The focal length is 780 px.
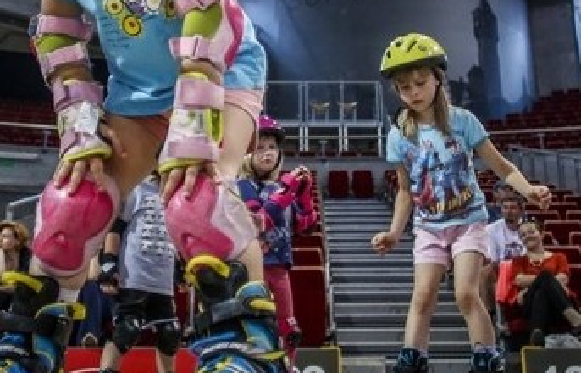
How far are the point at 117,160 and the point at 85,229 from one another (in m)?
0.25

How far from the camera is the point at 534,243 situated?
7487mm

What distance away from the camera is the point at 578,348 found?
6.35 m

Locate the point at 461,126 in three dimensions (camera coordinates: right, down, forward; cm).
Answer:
(93, -33, 416)

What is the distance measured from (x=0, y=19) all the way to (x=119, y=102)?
65.4 feet

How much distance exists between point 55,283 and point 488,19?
17.8 meters

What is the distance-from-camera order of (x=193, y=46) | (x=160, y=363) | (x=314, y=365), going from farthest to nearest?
(x=314, y=365), (x=160, y=363), (x=193, y=46)

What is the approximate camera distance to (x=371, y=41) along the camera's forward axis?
18.1 metres

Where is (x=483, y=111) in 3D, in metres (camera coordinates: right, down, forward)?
(4.57, -1.79, 18.15)

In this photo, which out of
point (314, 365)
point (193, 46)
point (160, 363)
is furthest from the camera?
point (314, 365)

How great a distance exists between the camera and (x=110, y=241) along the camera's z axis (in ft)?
22.6

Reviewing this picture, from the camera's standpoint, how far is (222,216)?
204 cm

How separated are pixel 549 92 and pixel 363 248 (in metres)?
12.2

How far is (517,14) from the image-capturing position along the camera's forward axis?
19.7 m

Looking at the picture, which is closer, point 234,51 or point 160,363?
point 234,51

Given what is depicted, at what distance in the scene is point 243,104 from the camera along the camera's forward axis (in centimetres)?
240

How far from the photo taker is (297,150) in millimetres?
16180

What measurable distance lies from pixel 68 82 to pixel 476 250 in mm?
2287

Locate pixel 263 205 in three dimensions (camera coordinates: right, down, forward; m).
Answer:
(-0.16, 0.11, 4.82)

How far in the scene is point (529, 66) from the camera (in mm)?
19901

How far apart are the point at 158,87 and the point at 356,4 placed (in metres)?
16.5

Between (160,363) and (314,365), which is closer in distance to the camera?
(160,363)
